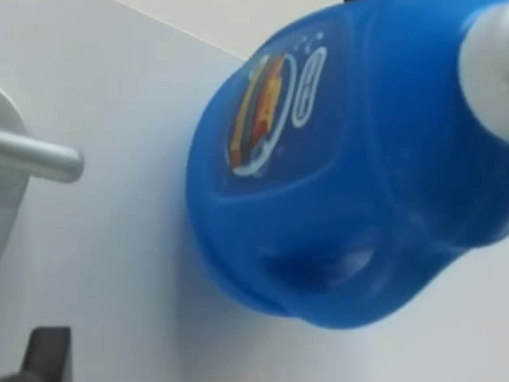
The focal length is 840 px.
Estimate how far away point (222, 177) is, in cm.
20.2
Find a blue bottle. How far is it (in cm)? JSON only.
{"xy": [391, 123], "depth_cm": 15.0}
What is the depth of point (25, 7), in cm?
22.6
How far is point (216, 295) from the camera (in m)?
0.234
